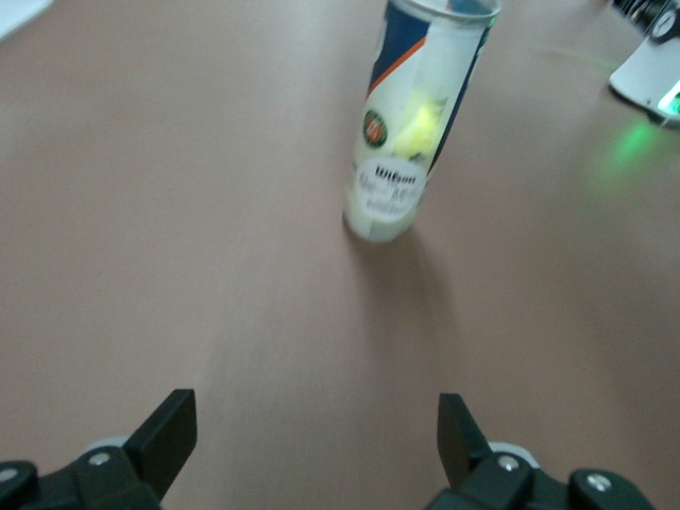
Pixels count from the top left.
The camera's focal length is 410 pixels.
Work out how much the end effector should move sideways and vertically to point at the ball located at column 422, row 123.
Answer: Right by 6.8 cm, up by 14.9 cm.
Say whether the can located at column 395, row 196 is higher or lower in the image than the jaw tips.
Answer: Higher.
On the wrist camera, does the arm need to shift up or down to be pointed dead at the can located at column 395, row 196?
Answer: Up.
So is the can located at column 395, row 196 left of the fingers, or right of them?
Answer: Right.
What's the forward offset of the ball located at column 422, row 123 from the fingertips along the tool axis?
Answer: 15.2 cm.
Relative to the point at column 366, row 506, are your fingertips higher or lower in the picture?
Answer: Higher.
